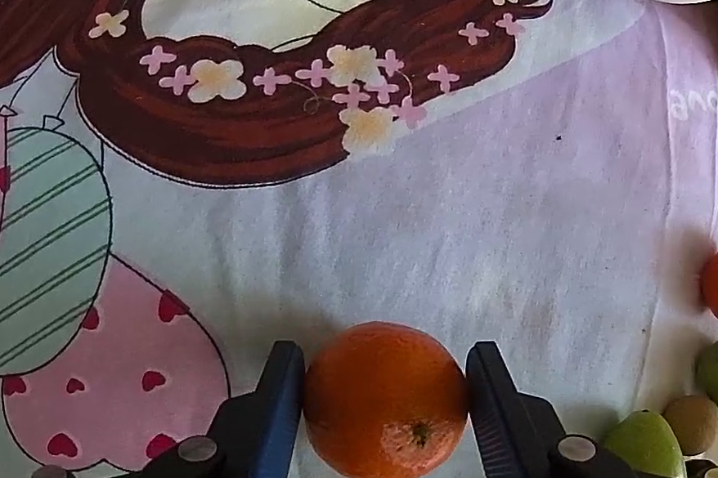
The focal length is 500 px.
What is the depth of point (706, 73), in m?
0.198
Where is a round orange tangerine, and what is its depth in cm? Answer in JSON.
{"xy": [387, 405], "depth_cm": 9.9}
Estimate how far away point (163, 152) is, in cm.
12.9
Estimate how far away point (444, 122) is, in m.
0.154
